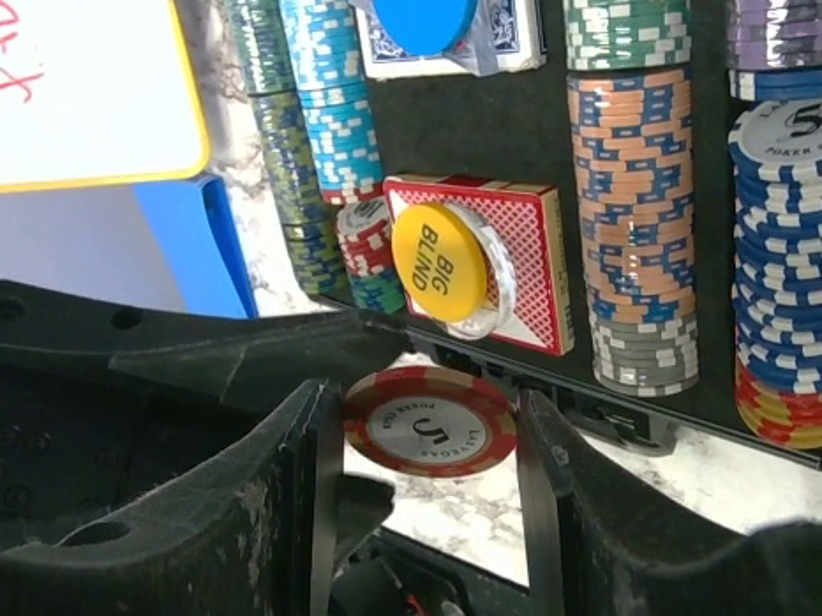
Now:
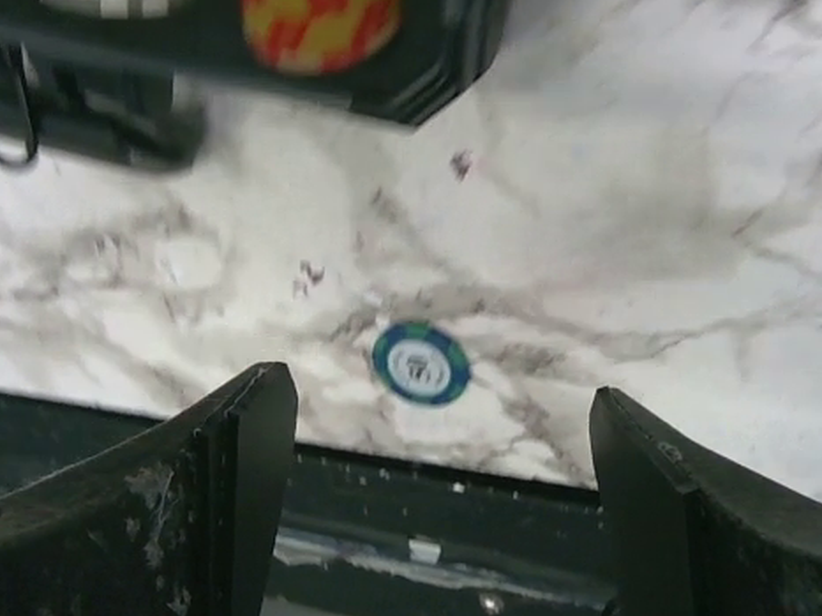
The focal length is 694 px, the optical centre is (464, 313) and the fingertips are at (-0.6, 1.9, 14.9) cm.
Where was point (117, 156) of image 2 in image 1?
[618, 444]
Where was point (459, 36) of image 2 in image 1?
out of view
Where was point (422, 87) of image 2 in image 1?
out of view
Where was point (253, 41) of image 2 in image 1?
[746, 424]
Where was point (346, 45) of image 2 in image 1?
out of view
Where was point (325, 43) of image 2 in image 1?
[806, 442]
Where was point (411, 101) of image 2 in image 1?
out of view
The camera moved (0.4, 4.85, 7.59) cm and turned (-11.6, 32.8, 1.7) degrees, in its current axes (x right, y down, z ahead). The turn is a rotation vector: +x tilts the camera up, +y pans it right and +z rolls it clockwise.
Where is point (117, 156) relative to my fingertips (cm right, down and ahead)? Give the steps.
In image 1: (618, 444)
Lens distortion: small
With the camera's turn undone = (618, 444) rotated by (11.6, -32.8, -1.7) degrees = (209, 302)
Shift in y = 302 − 156 = 146 px
Pixels from centre = 302 − 313 = -11 px
Depth = (focal length × move down − pixels from centre × move ahead) / shift = (694 × 4.85 − (-11) × 7.59) / 146 = (3365.9 − (-83.49)) / 146 = 3449.39 / 146 = 23.6 cm
Right of the camera = (x − centre x) × depth / focal length = (117 − 464) × 23.6 / 694 = -11.8 cm
Down from the camera = (y − centre y) × depth / focal length = (156 − 313) × 23.6 / 694 = -5.3 cm
Offset = (right, down, depth) − fingertips = (-11.8, -5.3, 23.6) − (-0.6, 1.9, 14.9) = (-11.2, -7.2, 8.7) cm
If I closed now, would that point be between the fingertips? no
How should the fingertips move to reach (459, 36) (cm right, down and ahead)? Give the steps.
In image 1: out of view, so can't triangulate
Estimated depth ≈ 15.3 cm
Right of the camera = (x − centre x) × depth / focal length = (459 − 464) × 15.3 / 694 = -0.1 cm
Down from the camera = (y − centre y) × depth / focal length = (36 − 313) × 15.3 / 694 = -6.1 cm
Offset = (right, down, depth) − fingertips = (-0.1, -6.1, 15.3) − (-0.6, 1.9, 14.9) = (0.5, -8.0, 0.4) cm
If I closed now, would that point be between the fingertips? no
